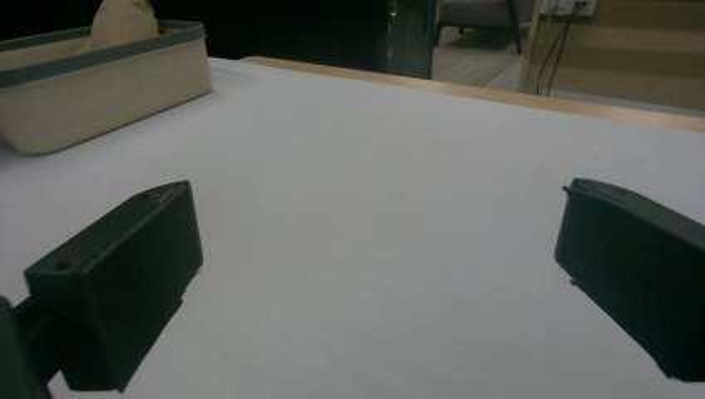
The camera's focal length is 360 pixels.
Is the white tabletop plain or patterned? Plain
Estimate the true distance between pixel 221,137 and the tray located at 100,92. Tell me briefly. roughly 0.147m
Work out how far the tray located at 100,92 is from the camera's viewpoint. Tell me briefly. Depth: 0.404m.
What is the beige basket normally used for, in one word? Storage
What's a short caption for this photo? Open gripper over a white tabletop
